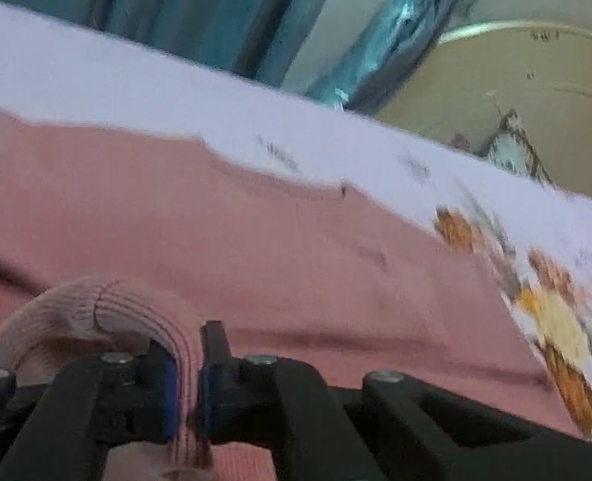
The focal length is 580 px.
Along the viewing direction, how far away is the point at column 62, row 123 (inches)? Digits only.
18.0
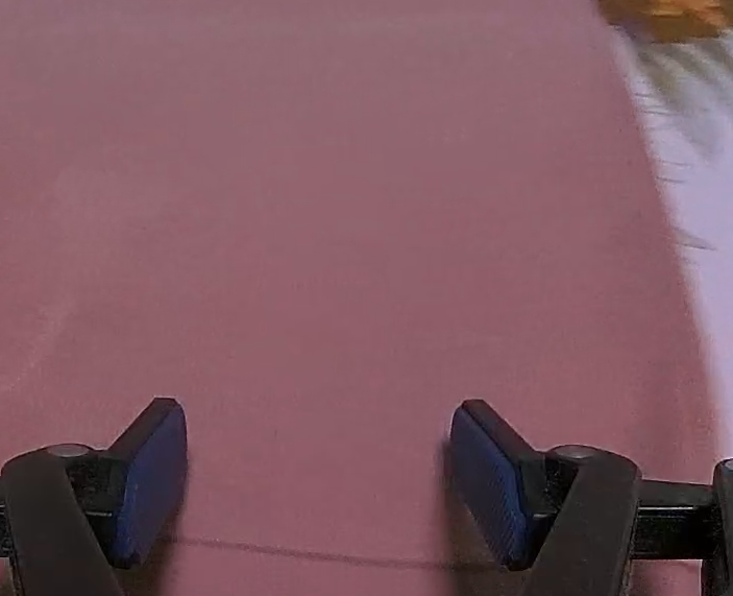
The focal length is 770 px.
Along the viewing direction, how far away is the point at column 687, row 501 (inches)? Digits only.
3.6
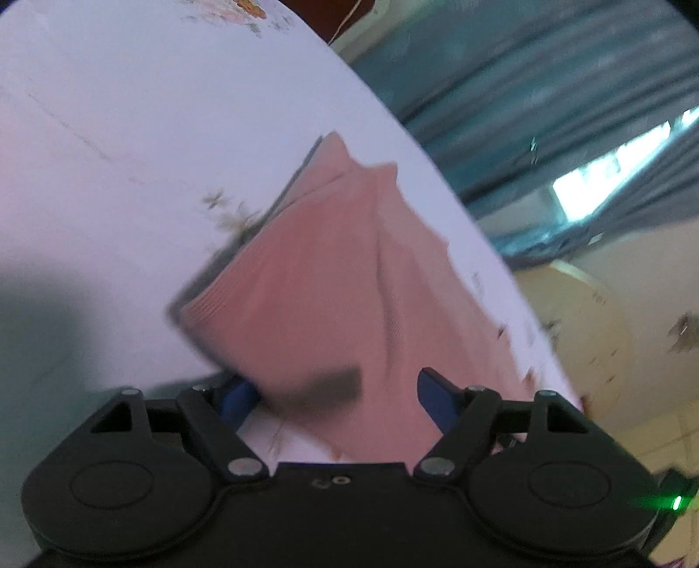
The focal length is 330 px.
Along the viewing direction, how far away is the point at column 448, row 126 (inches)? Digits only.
44.3
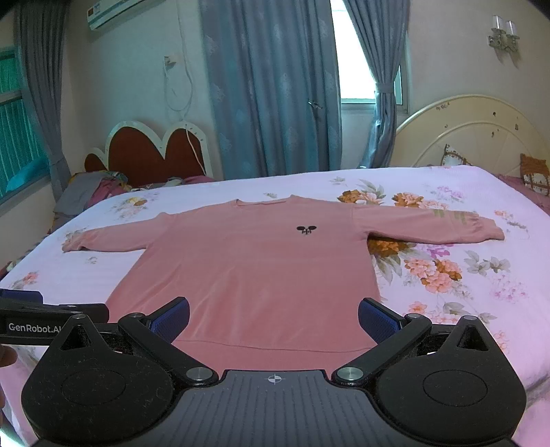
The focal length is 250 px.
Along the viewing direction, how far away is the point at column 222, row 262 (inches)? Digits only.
21.3
